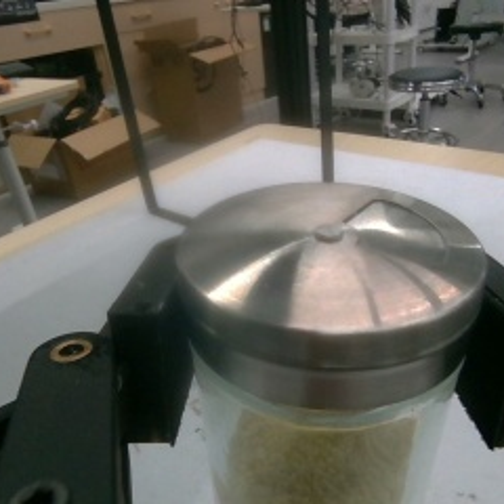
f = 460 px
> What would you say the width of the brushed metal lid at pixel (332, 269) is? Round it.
2 in
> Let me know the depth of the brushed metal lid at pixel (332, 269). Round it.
3 in
